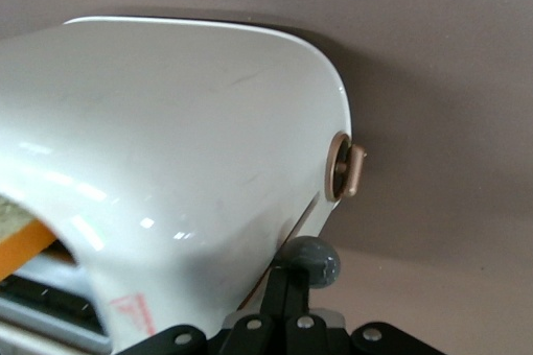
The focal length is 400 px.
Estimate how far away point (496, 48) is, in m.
0.210
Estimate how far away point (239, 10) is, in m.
0.249
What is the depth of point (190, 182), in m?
0.129
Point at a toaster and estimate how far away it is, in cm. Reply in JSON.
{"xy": [176, 146], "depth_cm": 13.3}
